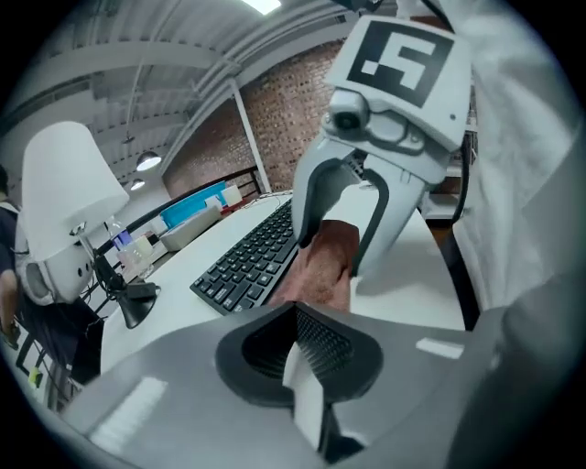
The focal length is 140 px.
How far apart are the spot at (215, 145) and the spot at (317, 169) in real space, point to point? approximately 3.39 meters
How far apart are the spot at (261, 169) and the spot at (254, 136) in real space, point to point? approximately 0.58 meters
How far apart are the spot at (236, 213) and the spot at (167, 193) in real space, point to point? approximately 6.25 meters
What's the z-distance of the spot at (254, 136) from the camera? approximately 1.98 meters
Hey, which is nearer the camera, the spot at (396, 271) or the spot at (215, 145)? the spot at (396, 271)
